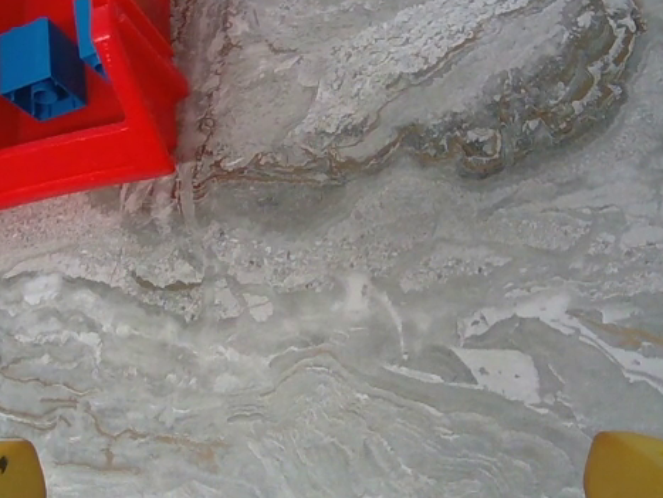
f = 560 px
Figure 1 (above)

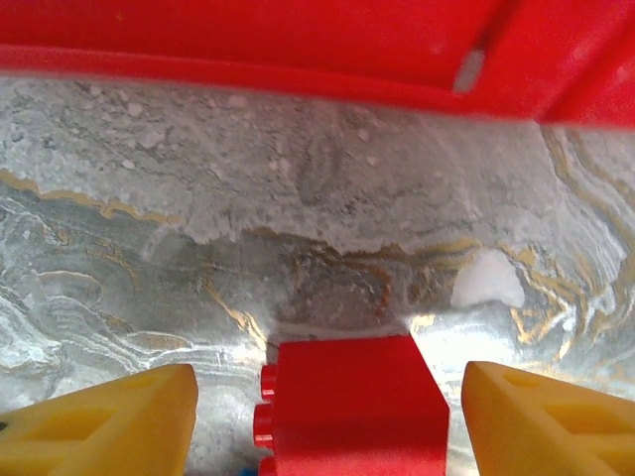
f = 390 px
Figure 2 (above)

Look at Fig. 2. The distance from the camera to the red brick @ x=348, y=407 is 3.3 inches.
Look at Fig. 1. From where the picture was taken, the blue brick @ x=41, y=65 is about 11.0 inches away.
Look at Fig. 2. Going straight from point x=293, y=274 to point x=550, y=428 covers 2.6 inches.
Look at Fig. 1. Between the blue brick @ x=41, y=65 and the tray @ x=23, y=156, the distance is 2.3 inches.
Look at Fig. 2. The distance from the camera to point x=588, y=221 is 4.2 inches.
